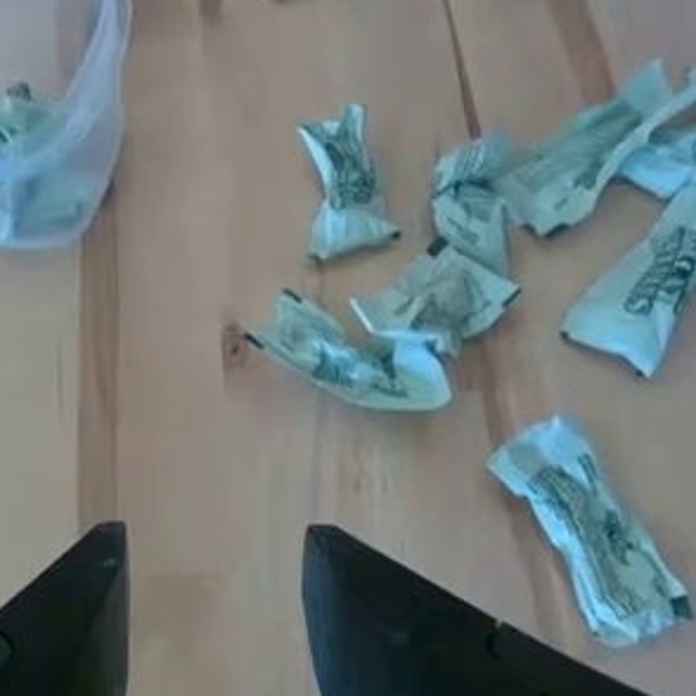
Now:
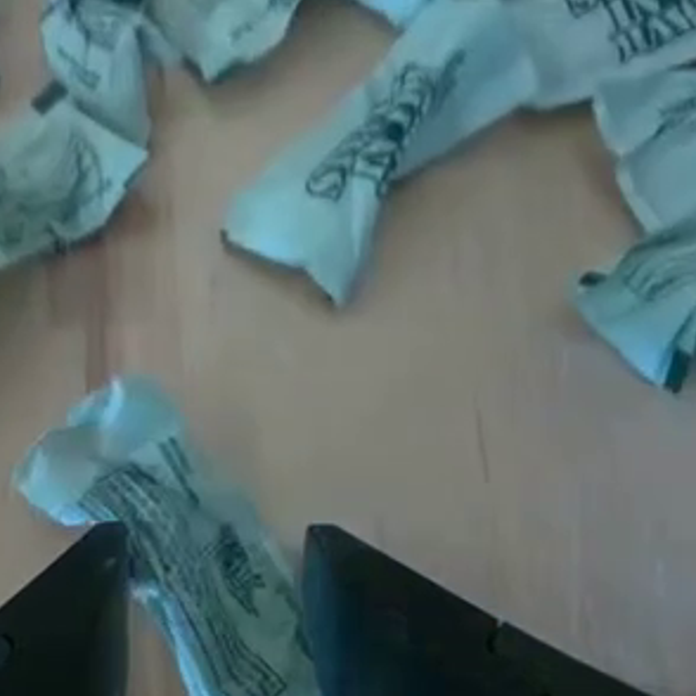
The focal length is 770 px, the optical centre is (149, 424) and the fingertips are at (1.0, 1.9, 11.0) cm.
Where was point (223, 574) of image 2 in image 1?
[608, 539]
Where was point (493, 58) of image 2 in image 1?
out of view
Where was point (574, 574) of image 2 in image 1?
out of view
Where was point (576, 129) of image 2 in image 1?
out of view
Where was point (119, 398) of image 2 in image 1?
[557, 428]
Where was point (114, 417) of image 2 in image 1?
[551, 439]
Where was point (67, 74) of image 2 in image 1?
[453, 233]
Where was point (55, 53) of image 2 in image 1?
[445, 220]
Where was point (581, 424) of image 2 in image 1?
out of view
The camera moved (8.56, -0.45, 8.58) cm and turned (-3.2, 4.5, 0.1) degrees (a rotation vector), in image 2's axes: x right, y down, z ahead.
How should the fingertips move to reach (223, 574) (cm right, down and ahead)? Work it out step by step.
In image 1: (608, 539)
Lens distortion: small
With the camera's turn undone = (608, 539) rotated by (3.2, -4.5, -0.1) degrees = (527, 491)
Disparity in x = 527 - 223 = 304 px
Pixels from centre = 527 - 149 = 378 px
Depth = (focal length * move right - pixels from centre * move ahead) / disparity = (770 * 8.56 - 378 * 8.58) / 304 = (6591.2 - 3243.24) / 304 = 3347.96 / 304 = 11.0 cm
Right of the camera = (x - centre x) * depth / focal length = (223 - 149) * 11.0 / 770 = 1.1 cm
Down from the camera = (y - centre y) * depth / focal length = (574 - 424) * 11.0 / 770 = 2.1 cm
Offset = (right, down, depth) - fingertips = (1.1, 2.1, 11.0) - (1.0, 1.9, 11.0) = (0.1, 0.2, 0.0) cm
Between the fingers? yes
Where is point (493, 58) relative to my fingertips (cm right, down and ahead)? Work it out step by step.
In image 1: out of view, so can't triangulate
Depth ≈ 12.9 cm
Right of the camera = (x - centre x) * depth / focal length = (493 - 149) * 12.9 / 770 = 5.8 cm
Down from the camera = (y - centre y) * depth / focal length = (58 - 424) * 12.9 / 770 = -6.1 cm
Offset = (right, down, depth) - fingertips = (5.8, -6.1, 12.9) - (1.0, 1.9, 11.0) = (4.8, -8.0, 1.9) cm
Between the fingers? no
